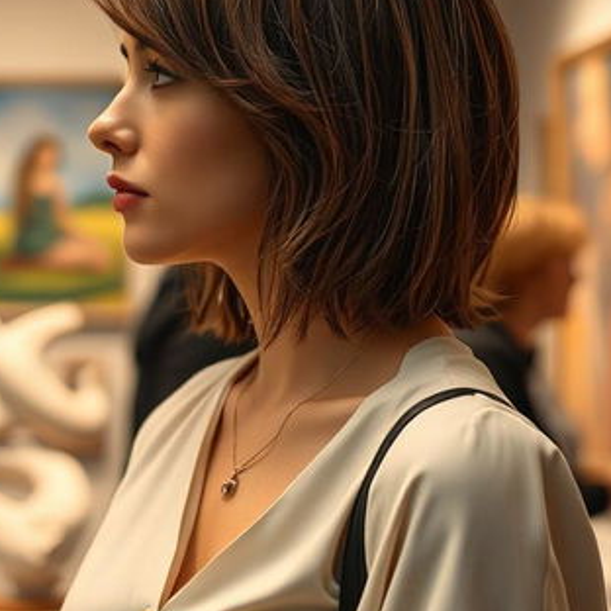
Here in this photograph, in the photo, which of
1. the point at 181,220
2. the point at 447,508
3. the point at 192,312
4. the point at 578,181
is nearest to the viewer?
the point at 447,508

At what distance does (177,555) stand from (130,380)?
20.9 ft

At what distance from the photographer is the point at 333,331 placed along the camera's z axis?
1535 millimetres

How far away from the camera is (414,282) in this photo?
1.46 meters

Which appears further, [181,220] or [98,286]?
[98,286]

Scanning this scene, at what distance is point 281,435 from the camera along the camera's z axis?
154 cm

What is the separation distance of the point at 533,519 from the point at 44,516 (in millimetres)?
3516

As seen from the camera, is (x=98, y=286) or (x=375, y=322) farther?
(x=98, y=286)

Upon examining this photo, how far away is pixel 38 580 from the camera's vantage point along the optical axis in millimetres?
4590

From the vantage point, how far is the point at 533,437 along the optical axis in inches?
51.6

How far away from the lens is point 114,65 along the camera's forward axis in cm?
782

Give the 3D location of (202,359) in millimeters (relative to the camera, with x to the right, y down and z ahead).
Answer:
(-196, 103, 3432)

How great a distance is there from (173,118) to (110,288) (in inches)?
251

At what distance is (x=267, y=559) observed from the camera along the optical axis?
4.55 ft

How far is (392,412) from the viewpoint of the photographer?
1.39m

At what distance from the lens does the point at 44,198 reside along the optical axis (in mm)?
7760

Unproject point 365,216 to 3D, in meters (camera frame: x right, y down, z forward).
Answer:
(0.05, -0.07, 1.45)

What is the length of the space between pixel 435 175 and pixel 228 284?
0.43 metres

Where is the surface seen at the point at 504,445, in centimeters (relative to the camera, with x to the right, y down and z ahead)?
(14, 10, 129)

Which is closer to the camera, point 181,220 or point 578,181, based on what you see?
point 181,220

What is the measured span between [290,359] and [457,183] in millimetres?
238

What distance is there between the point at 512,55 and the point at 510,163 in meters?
0.09

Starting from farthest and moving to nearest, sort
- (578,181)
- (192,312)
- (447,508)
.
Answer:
1. (578,181)
2. (192,312)
3. (447,508)
